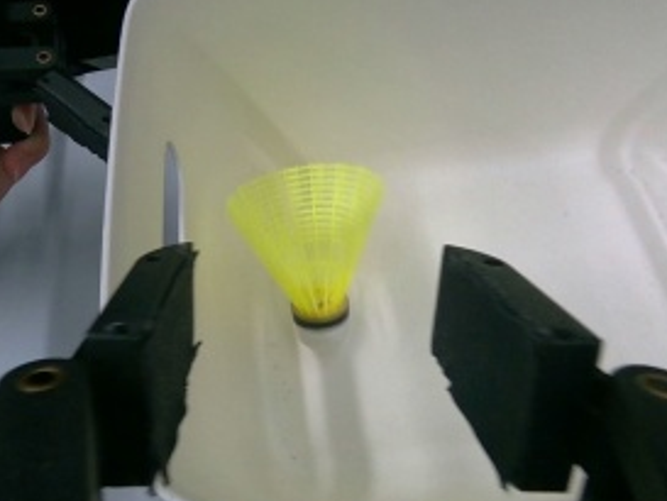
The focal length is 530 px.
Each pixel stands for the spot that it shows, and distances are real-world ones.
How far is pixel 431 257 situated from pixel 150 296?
21.8 cm

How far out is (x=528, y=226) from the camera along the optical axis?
28.9cm

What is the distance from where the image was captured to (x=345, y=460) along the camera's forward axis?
0.782 feet

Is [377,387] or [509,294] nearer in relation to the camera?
[509,294]

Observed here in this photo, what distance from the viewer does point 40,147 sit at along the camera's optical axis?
0.706ft

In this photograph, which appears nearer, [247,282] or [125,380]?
[125,380]

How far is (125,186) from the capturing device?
0.144 m

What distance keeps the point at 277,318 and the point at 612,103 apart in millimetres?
201

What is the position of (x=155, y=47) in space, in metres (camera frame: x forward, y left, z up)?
(0.179, 0.063, 0.071)

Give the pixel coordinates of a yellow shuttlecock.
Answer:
(309, 245)

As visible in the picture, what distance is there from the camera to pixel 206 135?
0.721 ft

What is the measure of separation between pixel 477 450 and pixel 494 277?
0.574 ft

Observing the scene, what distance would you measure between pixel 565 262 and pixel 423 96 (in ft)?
0.356

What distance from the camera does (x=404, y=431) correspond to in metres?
0.244

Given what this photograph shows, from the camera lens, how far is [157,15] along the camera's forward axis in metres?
0.178

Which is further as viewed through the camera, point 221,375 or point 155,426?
point 221,375

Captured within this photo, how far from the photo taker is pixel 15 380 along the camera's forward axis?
6.1cm

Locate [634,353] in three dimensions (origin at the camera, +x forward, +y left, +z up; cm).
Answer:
(26.0, -13.5, -4.6)
